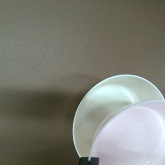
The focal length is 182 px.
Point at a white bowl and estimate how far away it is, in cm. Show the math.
Pixel: (103, 107)
Endpoints: (72, 134), (146, 79)
Span in the image = sqrt((146 - 72)^2 + (134 - 79)^2) = 92 px
Actual span: about 12.6 cm
Depth = focal length * actual span / span in the image = 182 * 12.6 / 92 = 24.9 cm
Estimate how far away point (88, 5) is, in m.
0.223
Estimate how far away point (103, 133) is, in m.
0.193
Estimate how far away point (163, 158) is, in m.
0.200
